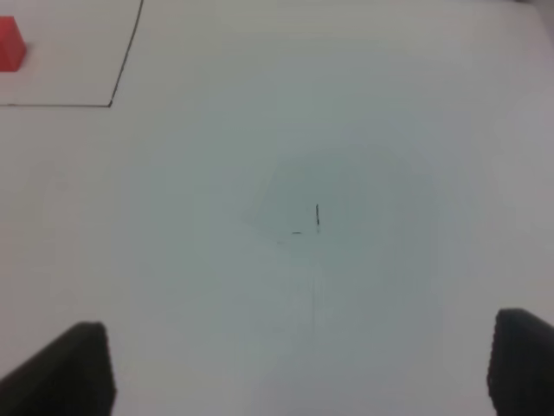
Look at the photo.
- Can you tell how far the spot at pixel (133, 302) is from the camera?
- 39.8 cm.
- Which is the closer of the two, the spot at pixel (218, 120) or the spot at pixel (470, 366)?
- The spot at pixel (470, 366).
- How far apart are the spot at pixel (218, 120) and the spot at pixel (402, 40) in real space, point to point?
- 25.7 cm.
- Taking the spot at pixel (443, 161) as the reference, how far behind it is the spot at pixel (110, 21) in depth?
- 13.0 cm.
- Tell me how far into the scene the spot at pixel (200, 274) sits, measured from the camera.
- 41.5 cm.
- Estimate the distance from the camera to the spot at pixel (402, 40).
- 62.7 cm.
